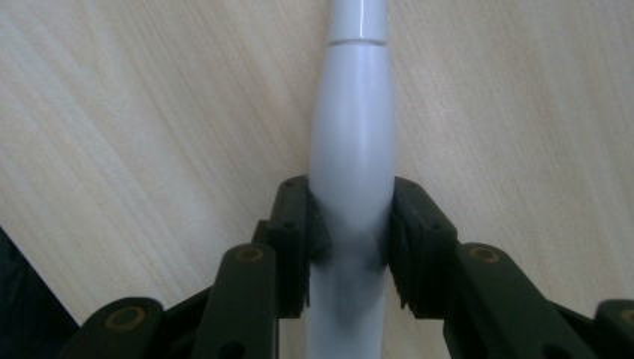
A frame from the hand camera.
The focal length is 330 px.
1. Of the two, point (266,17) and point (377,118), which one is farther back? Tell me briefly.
When point (266,17) and point (377,118) are compared by camera distance, the farther is point (266,17).
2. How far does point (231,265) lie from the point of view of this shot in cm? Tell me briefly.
Point (231,265) lies at roughly 6.6 cm from the camera.
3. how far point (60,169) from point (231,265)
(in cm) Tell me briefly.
A string stretched from point (60,169) to point (231,265) would measure 9.1 cm.
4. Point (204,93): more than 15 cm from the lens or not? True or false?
False.
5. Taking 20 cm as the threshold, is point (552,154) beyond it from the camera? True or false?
False.
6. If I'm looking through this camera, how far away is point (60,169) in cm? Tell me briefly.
From the lens, point (60,169) is about 11.5 cm away.
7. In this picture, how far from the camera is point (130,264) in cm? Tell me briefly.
Along the camera's viewing axis, point (130,264) is 12.5 cm out.
